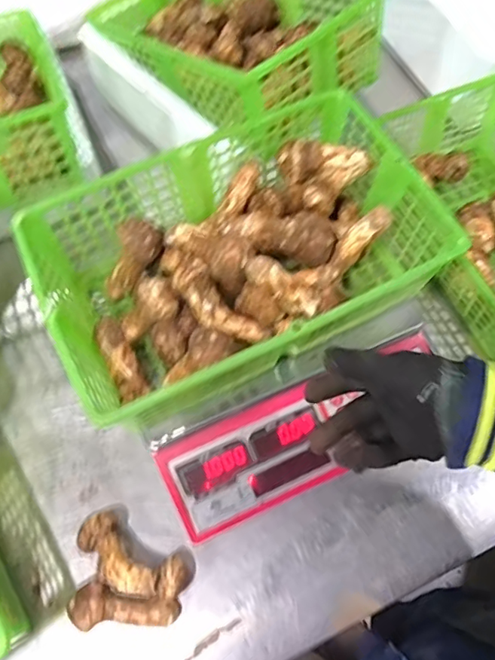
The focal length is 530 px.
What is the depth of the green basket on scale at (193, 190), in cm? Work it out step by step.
Opposite edges: (51, 340), (420, 175)
Physical size ≈ 37.9 cm
Size in pixels = √((420 - 51)² + (340 - 175)²) = 404 px
Distance = focal length · physical size / size in pixels = 530 · 37.9 / 404 = 49.7 cm
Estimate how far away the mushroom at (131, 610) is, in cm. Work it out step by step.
Opposite edges: (67, 608), (178, 600)
Physical size ≈ 10.7 cm
Size in pixels = √((178 - 67)² + (608 - 600)²) = 111 px
Distance = focal length · physical size / size in pixels = 530 · 10.7 / 111 = 51.1 cm
